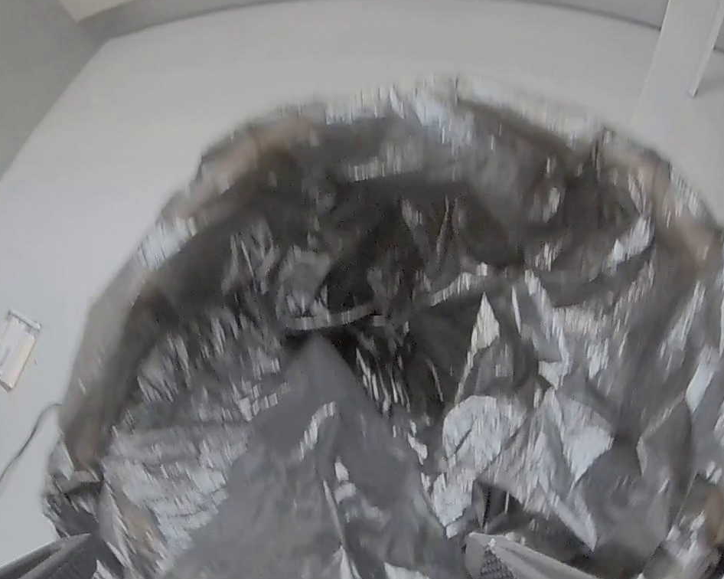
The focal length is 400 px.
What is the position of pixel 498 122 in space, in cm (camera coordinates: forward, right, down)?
(16.2, 5.8, -6.9)

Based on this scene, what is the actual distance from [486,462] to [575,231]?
0.10 meters

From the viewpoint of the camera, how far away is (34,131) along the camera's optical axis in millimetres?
764

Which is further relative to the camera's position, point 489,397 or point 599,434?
point 489,397

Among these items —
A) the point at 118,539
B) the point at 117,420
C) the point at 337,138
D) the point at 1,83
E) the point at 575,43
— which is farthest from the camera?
the point at 1,83

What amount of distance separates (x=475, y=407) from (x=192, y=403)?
11.2 centimetres

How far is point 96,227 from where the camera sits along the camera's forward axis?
540 mm

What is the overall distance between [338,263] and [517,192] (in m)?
0.09

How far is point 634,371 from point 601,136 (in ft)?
0.29

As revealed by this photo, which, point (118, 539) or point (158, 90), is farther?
point (158, 90)

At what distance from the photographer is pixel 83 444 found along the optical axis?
115 mm

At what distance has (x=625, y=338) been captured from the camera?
0.13 meters

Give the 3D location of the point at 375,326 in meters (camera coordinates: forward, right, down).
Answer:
(0.214, 0.007, 0.020)

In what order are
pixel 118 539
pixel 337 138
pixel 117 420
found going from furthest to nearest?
pixel 337 138, pixel 117 420, pixel 118 539

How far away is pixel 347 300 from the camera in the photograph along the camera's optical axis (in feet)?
0.67

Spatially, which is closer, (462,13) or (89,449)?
(89,449)

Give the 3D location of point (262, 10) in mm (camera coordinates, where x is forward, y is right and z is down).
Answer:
(742, -180, -595)

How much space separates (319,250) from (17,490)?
0.55 meters

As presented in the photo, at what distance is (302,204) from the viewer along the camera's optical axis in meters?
0.17

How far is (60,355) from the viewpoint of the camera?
44.3cm

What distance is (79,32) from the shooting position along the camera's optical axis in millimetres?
807

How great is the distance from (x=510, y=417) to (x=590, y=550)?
5.4 centimetres

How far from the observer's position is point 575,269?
0.512 feet
